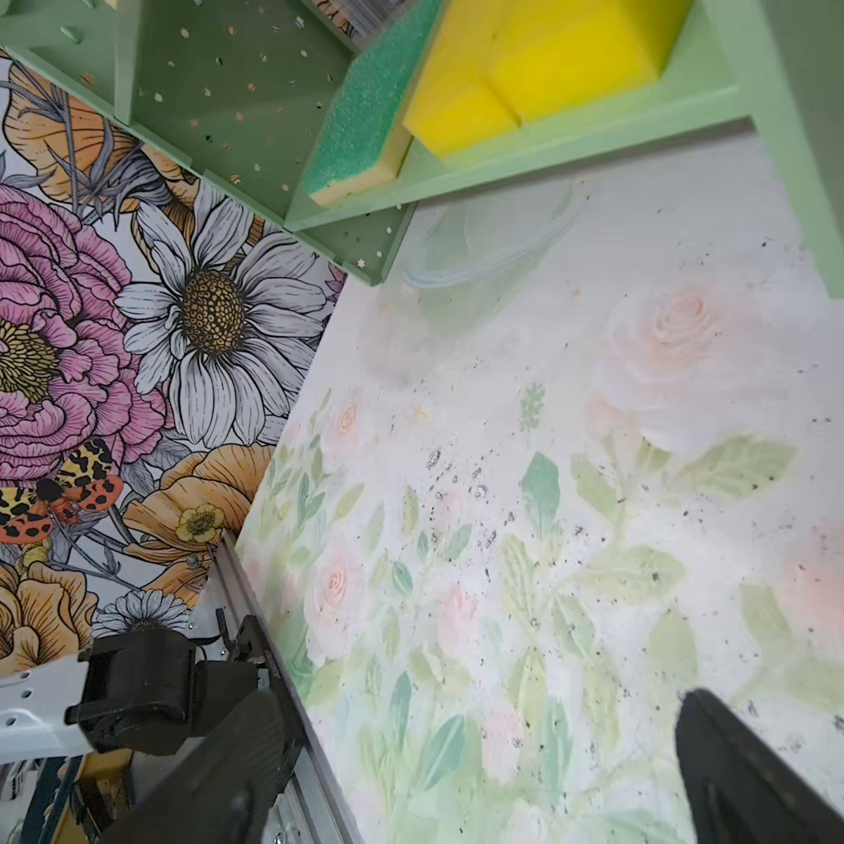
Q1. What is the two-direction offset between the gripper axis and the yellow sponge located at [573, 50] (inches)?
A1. right 1.4 inches; up 5.1 inches

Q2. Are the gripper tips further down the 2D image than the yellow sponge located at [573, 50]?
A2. yes

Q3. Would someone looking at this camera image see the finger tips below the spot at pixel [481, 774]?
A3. no

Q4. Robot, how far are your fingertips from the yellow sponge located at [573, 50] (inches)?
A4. ~7.7 inches

